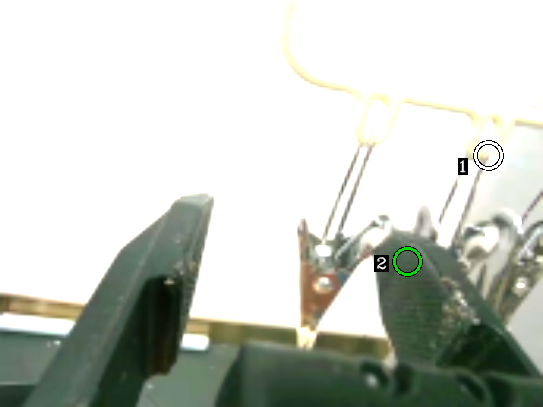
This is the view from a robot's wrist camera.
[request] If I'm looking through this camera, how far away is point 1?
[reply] 19.5cm.
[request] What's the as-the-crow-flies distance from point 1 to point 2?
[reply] 15.2cm.
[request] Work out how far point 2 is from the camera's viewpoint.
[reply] 8.4cm.
